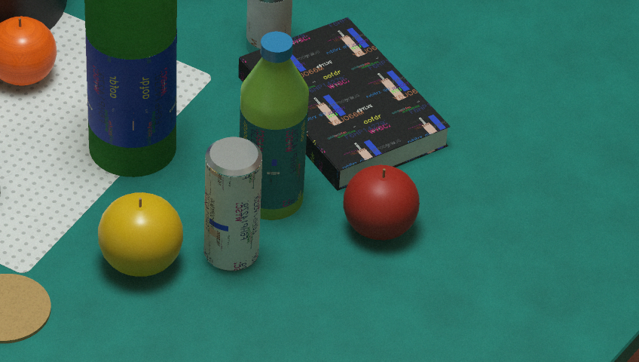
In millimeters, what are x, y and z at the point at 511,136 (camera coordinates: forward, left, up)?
(2488, -196, 45)

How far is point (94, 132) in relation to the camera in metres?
2.403

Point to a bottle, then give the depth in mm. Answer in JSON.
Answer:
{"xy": [276, 124], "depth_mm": 2298}

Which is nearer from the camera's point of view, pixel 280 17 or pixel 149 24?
pixel 149 24

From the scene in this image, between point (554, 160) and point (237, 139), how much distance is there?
0.370 m

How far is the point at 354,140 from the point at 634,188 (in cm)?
28.6

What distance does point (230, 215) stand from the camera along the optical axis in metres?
2.276

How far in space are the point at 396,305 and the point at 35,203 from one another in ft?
1.227

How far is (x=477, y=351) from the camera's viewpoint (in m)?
2.272

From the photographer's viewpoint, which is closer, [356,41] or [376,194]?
[376,194]

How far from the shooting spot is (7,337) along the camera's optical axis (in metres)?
2.254

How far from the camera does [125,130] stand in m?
2.377

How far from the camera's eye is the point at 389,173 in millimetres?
2342

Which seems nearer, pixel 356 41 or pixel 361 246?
pixel 361 246

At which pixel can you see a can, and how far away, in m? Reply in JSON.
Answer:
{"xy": [232, 203], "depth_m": 2.265}

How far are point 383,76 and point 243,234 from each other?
0.295m

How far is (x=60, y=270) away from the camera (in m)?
2.324

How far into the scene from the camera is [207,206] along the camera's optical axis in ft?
7.503

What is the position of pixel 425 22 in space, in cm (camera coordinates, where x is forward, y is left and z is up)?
(261.3, -11.4, 17.1)
